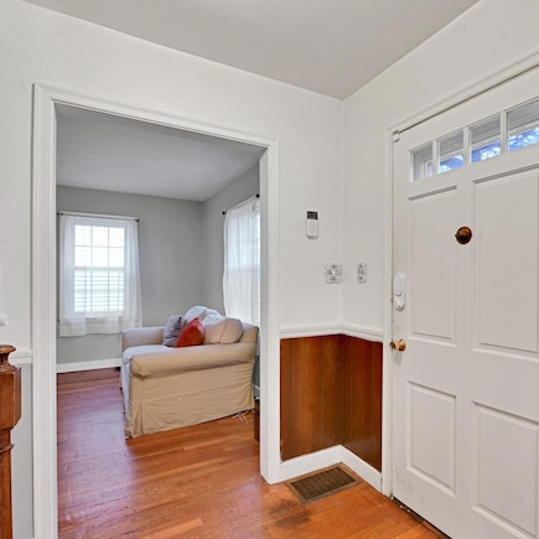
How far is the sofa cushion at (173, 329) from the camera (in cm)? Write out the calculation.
Edges: (179, 315), (165, 346)
True size ~ 38.2 cm
Size in pixels = sqrt((179 - 165)**2 + (346 - 315)**2) = 34 px
Focal length ~ 370 px
Distance from the camera = focal length * true size / size in pixels = 370 * 38.2 / 34 = 415.7 cm
